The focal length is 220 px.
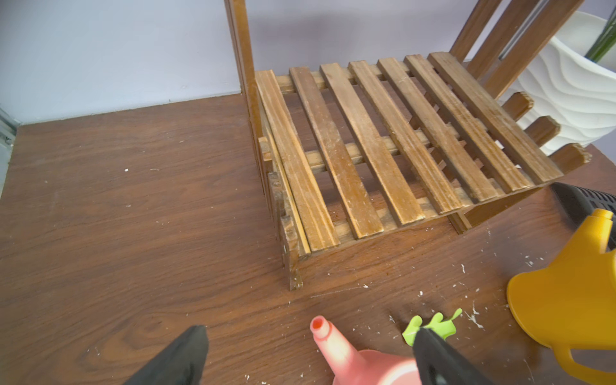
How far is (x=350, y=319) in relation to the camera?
0.953ft

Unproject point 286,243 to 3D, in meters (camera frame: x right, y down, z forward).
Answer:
(-0.017, 0.032, 0.175)

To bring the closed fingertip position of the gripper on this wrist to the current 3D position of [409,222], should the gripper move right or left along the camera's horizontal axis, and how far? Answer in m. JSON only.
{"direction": "right", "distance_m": 0.089}

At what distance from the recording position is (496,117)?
0.254 meters

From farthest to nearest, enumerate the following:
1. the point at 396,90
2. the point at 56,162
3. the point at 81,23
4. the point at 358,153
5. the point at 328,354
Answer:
the point at 56,162 → the point at 81,23 → the point at 396,90 → the point at 358,153 → the point at 328,354

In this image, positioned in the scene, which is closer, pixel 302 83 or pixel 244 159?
pixel 302 83

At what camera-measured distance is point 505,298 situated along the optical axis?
0.325 metres

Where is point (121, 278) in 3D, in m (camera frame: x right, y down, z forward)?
(-0.252, 0.098, 0.291)

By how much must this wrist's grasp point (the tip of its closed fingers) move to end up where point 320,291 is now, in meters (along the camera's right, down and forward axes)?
(0.017, 0.070, 0.209)

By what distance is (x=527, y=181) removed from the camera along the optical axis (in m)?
0.221

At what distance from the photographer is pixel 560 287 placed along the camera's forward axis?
0.266 metres

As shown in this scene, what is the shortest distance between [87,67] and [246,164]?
0.984 ft

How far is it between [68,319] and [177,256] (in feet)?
0.430

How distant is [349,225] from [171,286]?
25.8 cm

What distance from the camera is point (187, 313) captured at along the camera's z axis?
0.277 metres

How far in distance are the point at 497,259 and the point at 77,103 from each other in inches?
30.79

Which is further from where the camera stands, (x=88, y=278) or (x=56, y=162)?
(x=56, y=162)

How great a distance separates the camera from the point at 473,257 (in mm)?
353

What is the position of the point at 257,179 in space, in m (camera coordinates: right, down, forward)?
(-0.089, -0.034, 0.386)

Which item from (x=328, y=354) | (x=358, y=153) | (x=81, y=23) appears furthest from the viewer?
(x=81, y=23)

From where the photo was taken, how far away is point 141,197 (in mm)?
350

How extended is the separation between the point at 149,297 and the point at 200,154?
0.761ft

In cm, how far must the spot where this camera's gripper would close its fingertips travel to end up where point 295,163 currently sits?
14.1

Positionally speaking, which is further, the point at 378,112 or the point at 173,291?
the point at 173,291

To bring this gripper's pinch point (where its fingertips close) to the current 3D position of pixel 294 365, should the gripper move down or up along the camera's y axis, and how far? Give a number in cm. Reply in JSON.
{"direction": "down", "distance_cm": 13.5}

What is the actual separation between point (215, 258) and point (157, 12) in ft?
1.218

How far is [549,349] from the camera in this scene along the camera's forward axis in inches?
11.64
